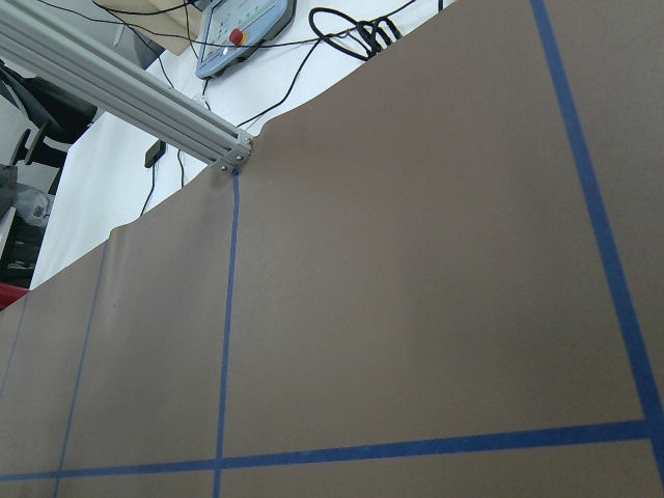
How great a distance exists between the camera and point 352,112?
52.8 centimetres

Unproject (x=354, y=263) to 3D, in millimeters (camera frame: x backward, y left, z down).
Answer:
(-455, -21, 15)

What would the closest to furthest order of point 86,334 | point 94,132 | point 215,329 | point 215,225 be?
point 215,329 < point 215,225 < point 86,334 < point 94,132

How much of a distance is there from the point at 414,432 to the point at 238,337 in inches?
9.81

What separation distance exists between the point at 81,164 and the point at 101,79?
1191mm

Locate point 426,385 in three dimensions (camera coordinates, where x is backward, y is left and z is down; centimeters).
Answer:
(-36.4, -7.2, 10.5)

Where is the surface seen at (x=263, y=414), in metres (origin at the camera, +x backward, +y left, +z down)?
(-0.473, 0.069, 0.165)

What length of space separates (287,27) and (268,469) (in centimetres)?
76.3

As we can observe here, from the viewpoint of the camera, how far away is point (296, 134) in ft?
1.927

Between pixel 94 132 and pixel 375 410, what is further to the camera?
pixel 94 132

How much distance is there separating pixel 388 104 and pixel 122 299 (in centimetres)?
53.6

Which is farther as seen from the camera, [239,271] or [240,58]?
[240,58]

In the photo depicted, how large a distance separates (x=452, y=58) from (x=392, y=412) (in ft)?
1.065

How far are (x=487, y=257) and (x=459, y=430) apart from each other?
0.127 m

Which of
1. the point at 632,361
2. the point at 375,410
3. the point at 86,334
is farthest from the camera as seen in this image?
the point at 86,334

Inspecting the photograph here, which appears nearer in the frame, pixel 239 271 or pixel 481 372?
pixel 481 372

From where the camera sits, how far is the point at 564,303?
0.316 meters

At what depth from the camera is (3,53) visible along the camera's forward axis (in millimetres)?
479

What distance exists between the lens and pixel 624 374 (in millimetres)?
281

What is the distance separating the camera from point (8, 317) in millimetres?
1185

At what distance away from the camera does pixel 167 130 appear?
0.583 m

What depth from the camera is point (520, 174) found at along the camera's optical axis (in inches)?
14.45

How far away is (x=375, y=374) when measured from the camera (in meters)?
0.399
